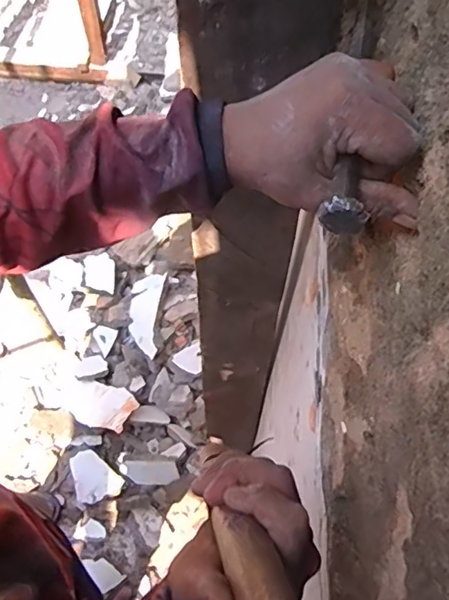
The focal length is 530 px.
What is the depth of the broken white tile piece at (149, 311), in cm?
150.7
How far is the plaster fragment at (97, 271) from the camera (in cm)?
160.9
